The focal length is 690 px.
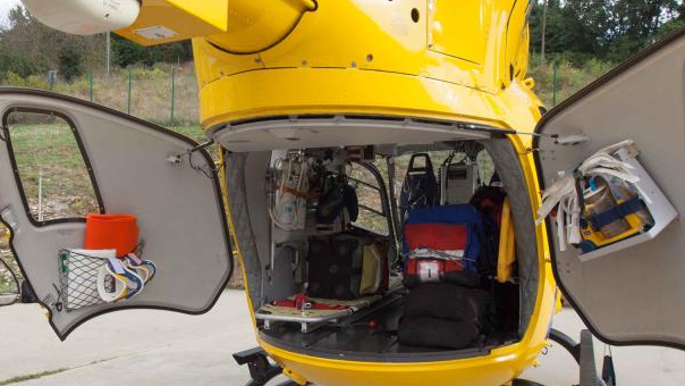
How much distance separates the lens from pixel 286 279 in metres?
4.56

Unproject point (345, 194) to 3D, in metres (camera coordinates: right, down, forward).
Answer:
(0.00, 0.01, 4.87)

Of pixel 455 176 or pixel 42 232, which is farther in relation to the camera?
pixel 455 176

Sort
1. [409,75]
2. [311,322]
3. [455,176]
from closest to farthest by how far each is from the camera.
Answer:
[409,75] → [311,322] → [455,176]

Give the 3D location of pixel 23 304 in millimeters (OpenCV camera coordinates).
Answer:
(-4695, 1649, 9570)

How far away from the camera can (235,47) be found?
9.79 ft

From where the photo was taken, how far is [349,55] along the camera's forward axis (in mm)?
3034

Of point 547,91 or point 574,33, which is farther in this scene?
point 574,33

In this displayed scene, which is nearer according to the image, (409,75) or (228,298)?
(409,75)

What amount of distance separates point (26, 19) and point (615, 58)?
99.5ft

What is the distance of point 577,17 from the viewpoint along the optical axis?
40.6 m

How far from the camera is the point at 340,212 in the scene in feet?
15.9

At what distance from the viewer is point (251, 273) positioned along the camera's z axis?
13.7 ft

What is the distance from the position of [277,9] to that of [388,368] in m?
1.79

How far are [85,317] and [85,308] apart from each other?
100 millimetres

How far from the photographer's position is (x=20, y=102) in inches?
150

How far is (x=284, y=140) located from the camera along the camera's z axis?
343cm

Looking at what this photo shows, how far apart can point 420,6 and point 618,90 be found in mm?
978

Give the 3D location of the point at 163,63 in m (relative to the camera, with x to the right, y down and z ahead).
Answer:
(-7.09, -5.14, 26.44)

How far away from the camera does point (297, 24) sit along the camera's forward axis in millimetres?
2886

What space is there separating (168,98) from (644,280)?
18994mm

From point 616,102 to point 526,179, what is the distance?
553 mm

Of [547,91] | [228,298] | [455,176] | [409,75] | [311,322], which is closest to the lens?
[409,75]
